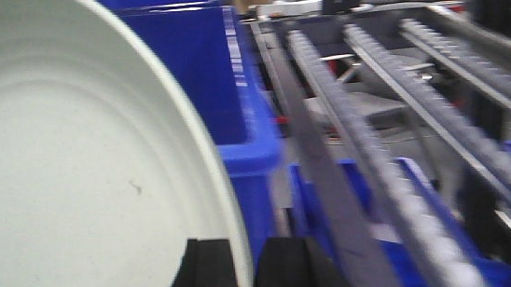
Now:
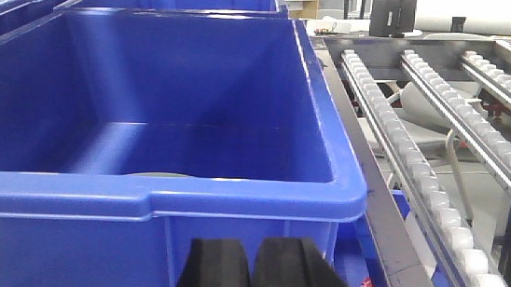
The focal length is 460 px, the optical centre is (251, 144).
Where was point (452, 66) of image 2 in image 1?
[391, 34]
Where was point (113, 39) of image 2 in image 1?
hidden
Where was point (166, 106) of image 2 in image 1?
hidden
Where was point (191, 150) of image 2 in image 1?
hidden
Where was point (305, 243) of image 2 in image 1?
on the gripper
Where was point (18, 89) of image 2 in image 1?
out of view
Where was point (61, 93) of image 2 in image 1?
out of view
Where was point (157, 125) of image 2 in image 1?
hidden
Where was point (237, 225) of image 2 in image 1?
hidden
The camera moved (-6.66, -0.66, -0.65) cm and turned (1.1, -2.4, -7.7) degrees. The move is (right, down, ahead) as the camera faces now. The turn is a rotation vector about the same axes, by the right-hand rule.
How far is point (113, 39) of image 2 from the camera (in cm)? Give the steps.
In image 1: hidden, so can't triangulate
Estimated depth ~ 67.5 cm
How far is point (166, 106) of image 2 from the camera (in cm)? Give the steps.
In image 1: hidden, so can't triangulate
Estimated depth ~ 71.9 cm
